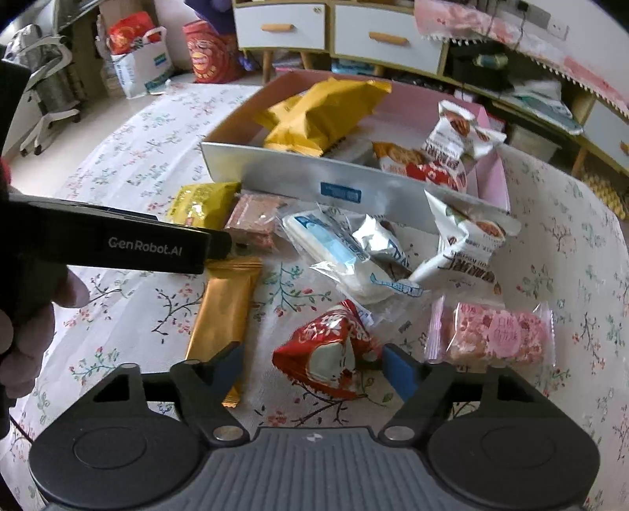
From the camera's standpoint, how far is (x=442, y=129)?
210mm

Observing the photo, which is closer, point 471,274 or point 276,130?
point 471,274

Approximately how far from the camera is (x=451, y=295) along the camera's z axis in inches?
6.80

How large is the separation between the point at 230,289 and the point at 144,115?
0.390 metres

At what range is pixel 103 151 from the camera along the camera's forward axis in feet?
1.032

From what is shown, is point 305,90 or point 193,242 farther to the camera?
point 305,90

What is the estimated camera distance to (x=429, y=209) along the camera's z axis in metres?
0.194

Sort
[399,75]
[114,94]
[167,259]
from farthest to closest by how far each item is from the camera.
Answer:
[114,94] > [399,75] > [167,259]

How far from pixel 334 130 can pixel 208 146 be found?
105 mm

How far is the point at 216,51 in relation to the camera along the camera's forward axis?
94.8 centimetres

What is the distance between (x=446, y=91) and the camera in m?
0.779

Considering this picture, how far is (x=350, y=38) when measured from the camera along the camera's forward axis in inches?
28.50

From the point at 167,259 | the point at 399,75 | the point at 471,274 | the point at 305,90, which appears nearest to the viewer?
the point at 167,259

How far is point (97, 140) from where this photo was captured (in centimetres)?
98.7

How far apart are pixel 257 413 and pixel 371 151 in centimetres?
22.8

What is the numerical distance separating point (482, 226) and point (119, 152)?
424mm

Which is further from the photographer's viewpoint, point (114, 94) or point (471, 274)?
point (114, 94)

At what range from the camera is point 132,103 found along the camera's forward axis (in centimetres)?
114.8

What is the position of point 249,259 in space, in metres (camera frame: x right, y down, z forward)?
(-0.047, -0.013, 0.203)

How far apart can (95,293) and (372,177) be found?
0.789 ft

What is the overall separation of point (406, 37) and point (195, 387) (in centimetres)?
103.0

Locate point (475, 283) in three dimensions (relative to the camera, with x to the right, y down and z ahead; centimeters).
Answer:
(10.2, 0.3, 16.7)

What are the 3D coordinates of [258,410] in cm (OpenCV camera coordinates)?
(-3.2, 7.5, 15.0)
